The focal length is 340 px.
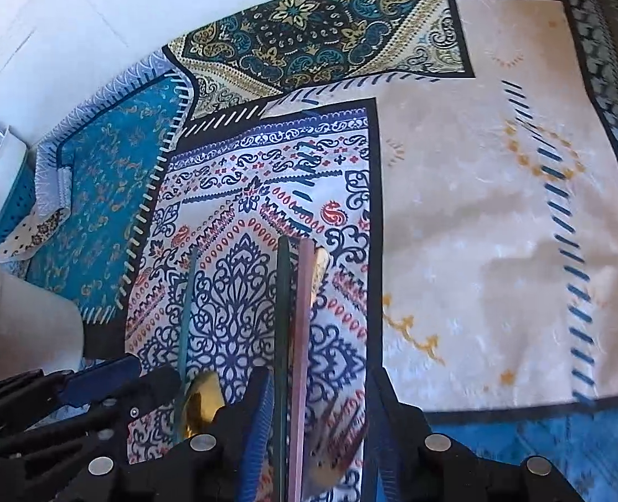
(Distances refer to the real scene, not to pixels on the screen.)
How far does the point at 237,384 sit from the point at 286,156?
0.14m

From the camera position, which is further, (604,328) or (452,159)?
(452,159)

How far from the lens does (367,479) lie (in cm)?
12.8

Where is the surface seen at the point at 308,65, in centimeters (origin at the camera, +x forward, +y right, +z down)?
(26.1, -0.1, -15.9)

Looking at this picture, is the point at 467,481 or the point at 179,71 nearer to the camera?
the point at 467,481

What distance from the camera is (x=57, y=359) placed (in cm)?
19.8

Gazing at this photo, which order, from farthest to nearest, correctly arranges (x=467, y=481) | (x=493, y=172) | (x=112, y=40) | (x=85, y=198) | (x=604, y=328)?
(x=85, y=198), (x=112, y=40), (x=493, y=172), (x=604, y=328), (x=467, y=481)

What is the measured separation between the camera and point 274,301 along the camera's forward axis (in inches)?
7.05

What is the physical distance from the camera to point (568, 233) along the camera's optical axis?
0.462ft

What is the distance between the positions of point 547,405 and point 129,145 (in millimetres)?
398

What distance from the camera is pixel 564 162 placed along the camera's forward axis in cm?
15.4

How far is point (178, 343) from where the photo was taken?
19.2 centimetres

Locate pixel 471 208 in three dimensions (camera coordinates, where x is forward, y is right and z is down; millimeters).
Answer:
(165, 85, -24)

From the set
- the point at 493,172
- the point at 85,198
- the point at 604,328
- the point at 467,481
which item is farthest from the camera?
the point at 85,198

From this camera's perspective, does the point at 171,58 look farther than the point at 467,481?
Yes

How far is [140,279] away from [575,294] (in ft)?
0.88

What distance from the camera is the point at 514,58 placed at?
19.5 cm

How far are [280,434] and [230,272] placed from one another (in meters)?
0.10

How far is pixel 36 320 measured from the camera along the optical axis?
0.19 m

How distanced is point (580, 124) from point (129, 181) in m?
0.36

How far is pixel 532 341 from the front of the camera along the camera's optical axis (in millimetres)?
129

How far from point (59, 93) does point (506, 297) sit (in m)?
0.48

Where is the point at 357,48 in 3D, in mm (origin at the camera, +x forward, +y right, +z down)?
(244, 38, -168)
